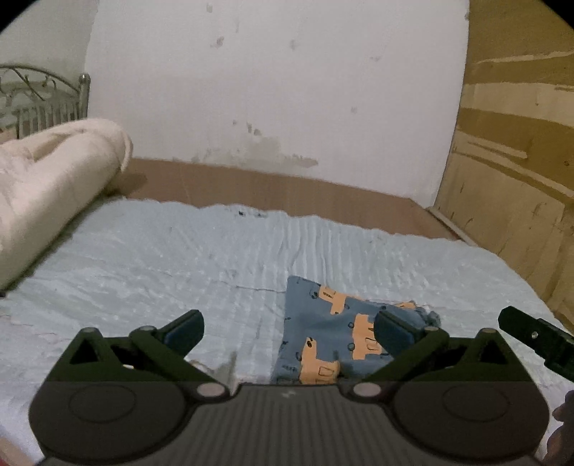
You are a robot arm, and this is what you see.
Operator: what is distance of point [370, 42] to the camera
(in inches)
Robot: 41.0
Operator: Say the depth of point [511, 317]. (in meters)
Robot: 0.146
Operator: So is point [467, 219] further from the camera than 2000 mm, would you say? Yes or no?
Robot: No.
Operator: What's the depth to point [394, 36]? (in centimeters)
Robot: 100.8
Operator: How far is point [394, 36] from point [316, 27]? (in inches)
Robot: 16.8
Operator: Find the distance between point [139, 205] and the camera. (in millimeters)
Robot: 618
